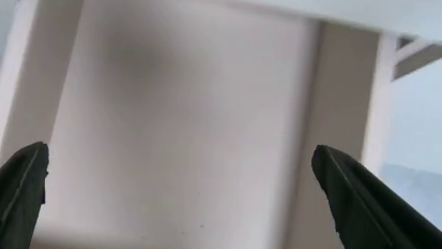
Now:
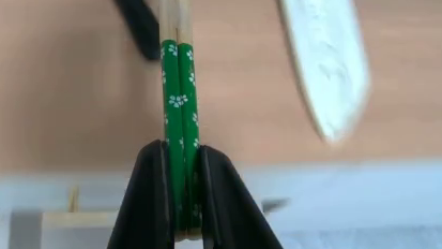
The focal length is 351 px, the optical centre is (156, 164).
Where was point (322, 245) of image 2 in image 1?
hidden
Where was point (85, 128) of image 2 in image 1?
out of view
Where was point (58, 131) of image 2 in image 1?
out of view
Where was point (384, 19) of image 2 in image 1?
out of view
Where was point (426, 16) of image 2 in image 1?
out of view
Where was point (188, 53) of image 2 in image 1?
out of view
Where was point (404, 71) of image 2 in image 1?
out of view
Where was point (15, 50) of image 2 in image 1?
out of view
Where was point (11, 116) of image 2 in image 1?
out of view
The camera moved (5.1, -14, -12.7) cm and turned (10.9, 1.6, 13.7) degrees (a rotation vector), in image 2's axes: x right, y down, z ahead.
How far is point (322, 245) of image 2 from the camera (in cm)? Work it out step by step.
Same point in image 1: hidden, so can't triangulate
Depth: about 95.8 cm
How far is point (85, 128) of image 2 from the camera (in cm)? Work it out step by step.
Same point in image 1: out of view, so can't triangulate
Depth: about 23.4 cm
